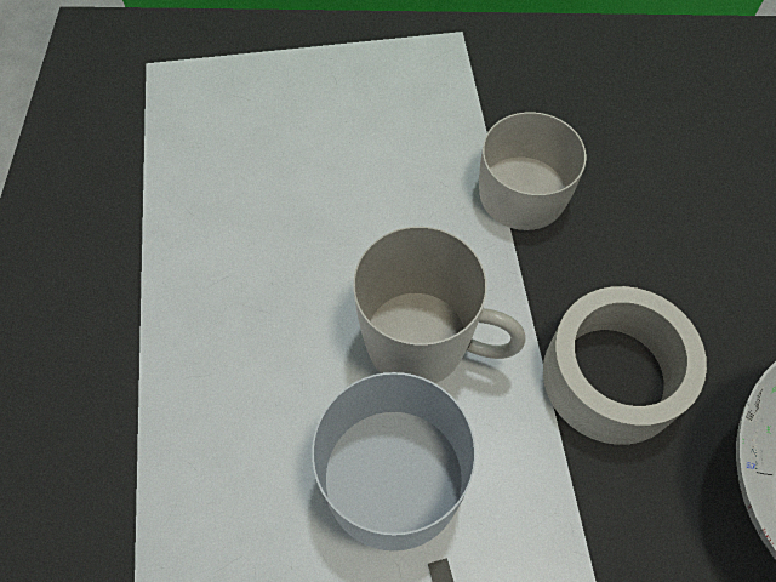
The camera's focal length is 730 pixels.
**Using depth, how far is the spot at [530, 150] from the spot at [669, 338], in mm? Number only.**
200

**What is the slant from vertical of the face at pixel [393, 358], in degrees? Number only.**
3

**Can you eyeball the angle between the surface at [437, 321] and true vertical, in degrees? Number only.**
90

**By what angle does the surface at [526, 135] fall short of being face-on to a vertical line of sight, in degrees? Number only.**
87

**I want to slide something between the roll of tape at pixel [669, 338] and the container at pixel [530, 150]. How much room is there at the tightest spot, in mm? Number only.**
81

